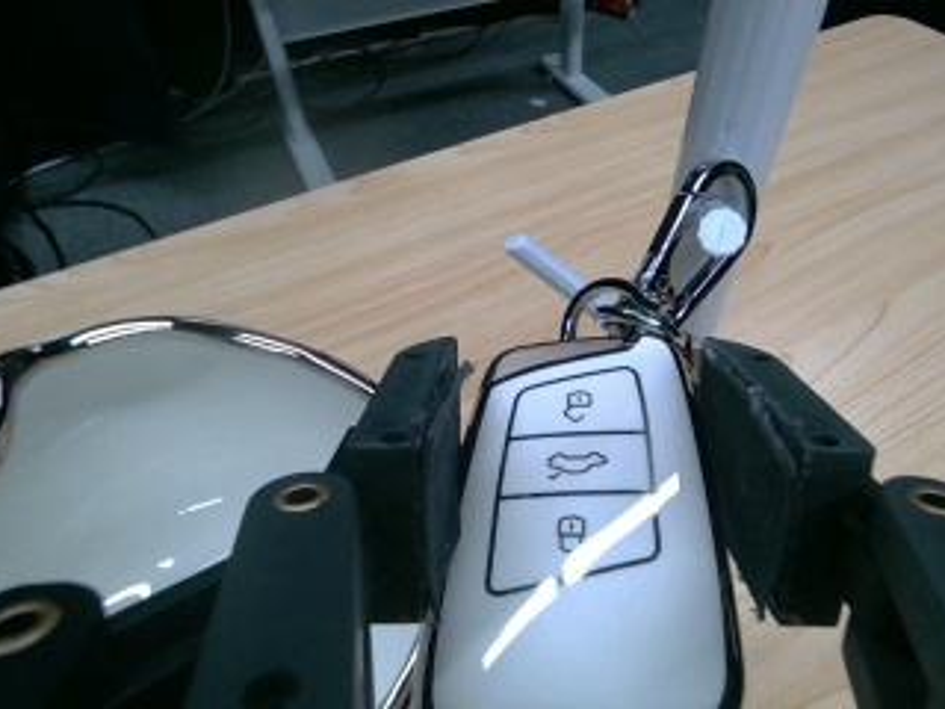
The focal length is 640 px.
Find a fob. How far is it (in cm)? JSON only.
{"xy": [589, 610], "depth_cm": 7.8}
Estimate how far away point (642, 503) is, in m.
0.088
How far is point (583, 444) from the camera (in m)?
0.097
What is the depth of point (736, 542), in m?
0.090
